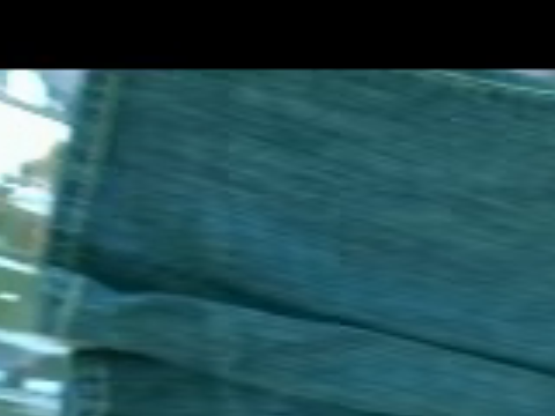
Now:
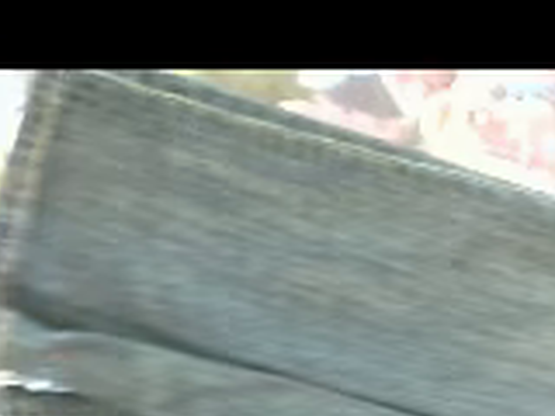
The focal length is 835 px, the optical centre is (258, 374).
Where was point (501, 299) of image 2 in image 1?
out of view
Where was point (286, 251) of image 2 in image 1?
[366, 192]
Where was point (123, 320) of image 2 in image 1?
[194, 276]
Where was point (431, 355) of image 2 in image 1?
[524, 298]
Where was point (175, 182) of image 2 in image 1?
[244, 120]
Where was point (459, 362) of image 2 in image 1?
[554, 304]
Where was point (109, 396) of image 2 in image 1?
[182, 356]
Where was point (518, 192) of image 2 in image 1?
out of view
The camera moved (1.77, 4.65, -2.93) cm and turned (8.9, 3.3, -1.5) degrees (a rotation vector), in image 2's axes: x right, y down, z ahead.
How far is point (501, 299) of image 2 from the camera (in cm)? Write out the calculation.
In image 1: out of view, so can't triangulate
Depth ≈ 52.3 cm
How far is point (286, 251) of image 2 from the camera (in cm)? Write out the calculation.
In image 1: (366, 192)
Lens distortion: small
Without the rotation = (366, 192) rotated by (-8.9, -3.3, 1.5) degrees = (319, 327)
Parallax in y = 327 − 251 = 76 px
Pixels from centre = 327 − 374 = -47 px
Depth = (focal length × move down − pixels from centre × move ahead) ÷ parallax = (835 × 4.65 − (-47) × (-2.93)) ÷ 76 = (3882.75 − 137.71) ÷ 76 = 3745.04 ÷ 76 = 49.3 cm
